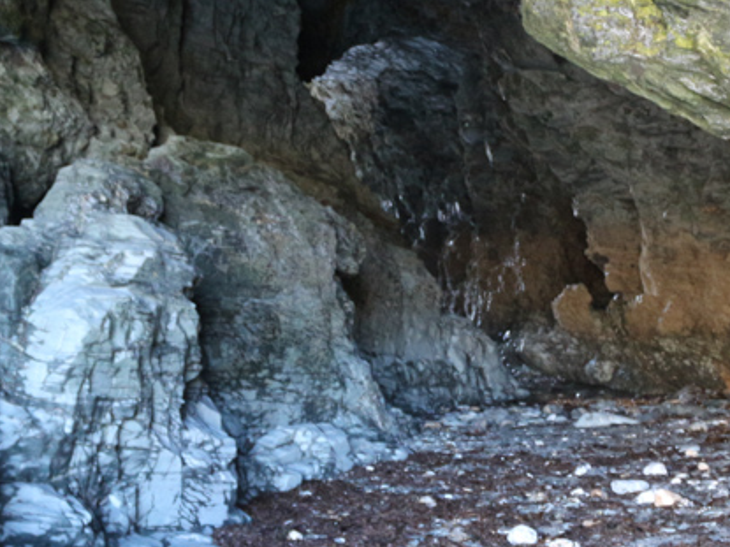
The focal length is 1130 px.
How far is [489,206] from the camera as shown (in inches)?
755

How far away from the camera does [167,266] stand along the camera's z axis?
29.6 feet

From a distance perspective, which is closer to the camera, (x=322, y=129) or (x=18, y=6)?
(x=18, y=6)

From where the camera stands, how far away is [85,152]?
34.9 ft

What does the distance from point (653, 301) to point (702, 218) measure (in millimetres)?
1628

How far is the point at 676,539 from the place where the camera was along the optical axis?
778 centimetres

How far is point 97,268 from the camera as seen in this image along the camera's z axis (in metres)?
8.67

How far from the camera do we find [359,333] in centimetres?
1293

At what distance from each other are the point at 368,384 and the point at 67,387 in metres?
4.11

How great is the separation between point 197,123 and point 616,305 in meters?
7.70

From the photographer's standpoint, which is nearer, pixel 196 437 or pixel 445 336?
pixel 196 437

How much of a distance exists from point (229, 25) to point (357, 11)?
12.5 feet

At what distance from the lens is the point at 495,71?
16993mm

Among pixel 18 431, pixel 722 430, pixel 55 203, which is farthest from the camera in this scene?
pixel 722 430

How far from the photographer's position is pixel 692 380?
16.1 meters

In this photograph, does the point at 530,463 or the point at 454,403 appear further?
the point at 454,403

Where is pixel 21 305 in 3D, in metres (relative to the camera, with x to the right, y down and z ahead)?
(-2.45, 0.22, 8.53)

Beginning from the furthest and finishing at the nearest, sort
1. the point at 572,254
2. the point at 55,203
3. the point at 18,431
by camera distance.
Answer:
the point at 572,254 > the point at 55,203 > the point at 18,431

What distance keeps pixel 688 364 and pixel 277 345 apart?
24.8 feet

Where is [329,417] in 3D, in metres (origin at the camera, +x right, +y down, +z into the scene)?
(-0.32, 1.40, 11.18)

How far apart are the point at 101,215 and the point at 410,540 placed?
358 centimetres

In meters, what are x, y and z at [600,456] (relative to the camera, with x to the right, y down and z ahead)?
(2.30, 1.78, 10.94)

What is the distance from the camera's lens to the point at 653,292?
1673 cm
